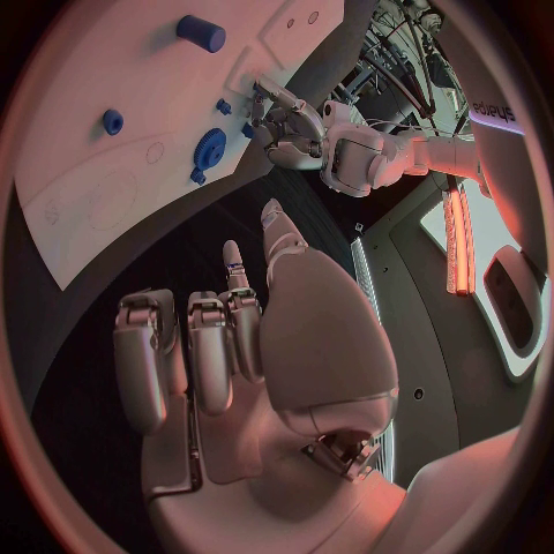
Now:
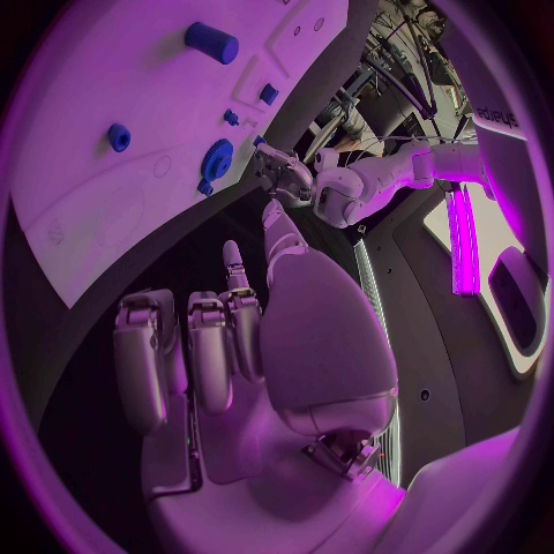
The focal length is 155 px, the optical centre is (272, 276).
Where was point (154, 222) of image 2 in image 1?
[146, 208]
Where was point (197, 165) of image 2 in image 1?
[190, 153]
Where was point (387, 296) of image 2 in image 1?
[382, 294]
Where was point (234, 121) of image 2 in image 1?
[227, 111]
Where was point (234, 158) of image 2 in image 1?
[228, 148]
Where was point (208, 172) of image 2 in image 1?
[201, 161]
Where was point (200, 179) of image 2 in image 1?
[193, 167]
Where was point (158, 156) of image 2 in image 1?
[151, 142]
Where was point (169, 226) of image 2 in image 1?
[162, 214]
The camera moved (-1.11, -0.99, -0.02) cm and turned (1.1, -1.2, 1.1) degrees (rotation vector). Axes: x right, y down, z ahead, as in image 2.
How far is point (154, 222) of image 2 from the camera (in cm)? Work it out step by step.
Match in image 1: (146, 208)
Lens distortion: too large to triangulate
Estimated depth ~ 17.4 cm
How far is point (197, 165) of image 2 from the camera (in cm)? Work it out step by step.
Match in image 1: (190, 153)
Lens distortion: too large to triangulate
Estimated depth ~ 18.7 cm
